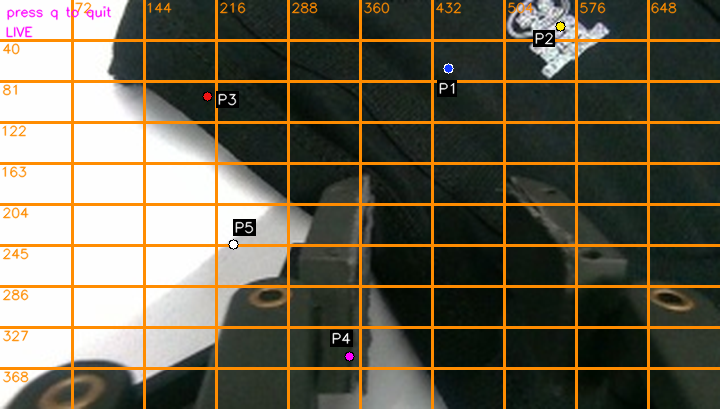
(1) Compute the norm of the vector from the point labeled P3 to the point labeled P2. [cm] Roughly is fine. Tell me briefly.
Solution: 10 centimetres or so.
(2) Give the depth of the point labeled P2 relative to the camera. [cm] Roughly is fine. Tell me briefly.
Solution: The depth is 14 centimetres.
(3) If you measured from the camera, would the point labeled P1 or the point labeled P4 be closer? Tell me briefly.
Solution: The point labeled P4 sits closer.
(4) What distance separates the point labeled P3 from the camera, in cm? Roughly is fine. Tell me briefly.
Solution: The point labeled P3 sits about 10 centimetres away.
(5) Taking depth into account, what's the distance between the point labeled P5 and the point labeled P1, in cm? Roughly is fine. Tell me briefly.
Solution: About 7 centimetres.
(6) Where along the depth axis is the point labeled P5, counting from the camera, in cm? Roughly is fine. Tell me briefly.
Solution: Maybe 11 centimetres.
